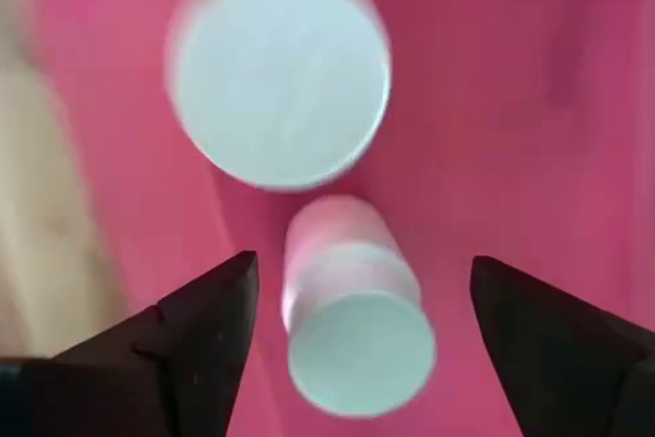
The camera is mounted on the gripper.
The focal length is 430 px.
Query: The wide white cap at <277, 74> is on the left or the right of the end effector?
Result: Looks like left.
